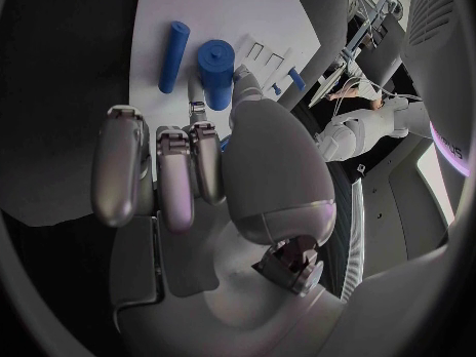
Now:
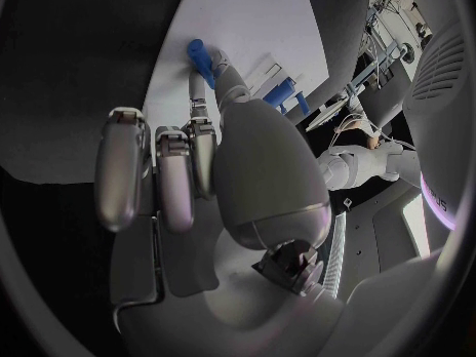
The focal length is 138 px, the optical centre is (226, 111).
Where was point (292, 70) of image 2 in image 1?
[278, 46]
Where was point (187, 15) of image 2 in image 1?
[146, 20]
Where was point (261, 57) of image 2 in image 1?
[239, 42]
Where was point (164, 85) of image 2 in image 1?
[144, 97]
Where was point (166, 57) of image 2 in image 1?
[137, 71]
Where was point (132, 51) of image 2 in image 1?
[104, 73]
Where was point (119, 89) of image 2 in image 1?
[102, 113]
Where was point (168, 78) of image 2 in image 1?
[145, 89]
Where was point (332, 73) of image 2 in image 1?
[324, 41]
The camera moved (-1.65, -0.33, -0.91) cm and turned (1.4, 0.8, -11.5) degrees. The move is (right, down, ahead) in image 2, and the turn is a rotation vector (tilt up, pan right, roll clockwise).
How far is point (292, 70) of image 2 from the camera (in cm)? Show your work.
Match in image 1: (278, 46)
Lens distortion: too large to triangulate
Depth ≈ 20.9 cm
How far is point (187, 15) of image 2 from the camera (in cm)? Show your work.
Match in image 1: (146, 20)
Lens distortion: too large to triangulate
Depth ≈ 8.6 cm
